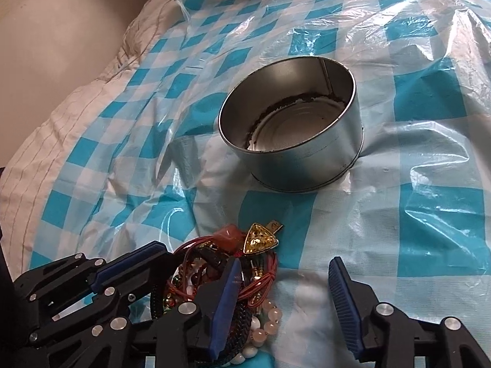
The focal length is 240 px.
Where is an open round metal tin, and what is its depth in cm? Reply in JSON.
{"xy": [292, 136], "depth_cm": 19.3}
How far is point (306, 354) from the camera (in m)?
0.104
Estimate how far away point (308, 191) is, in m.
0.165
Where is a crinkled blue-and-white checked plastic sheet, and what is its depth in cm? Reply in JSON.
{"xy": [458, 203], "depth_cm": 11.3}
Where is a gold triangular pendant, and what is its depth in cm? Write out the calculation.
Location: (259, 239)
Edge pixels: (245, 236), (274, 248)
Size in the image = sqrt((274 - 245)**2 + (248 - 236)**2) = 31 px
True size ~ 1.9 cm
Depth = focal length * true size / size in the image = 240 * 1.9 / 31 = 14.7 cm
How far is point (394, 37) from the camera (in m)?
0.178
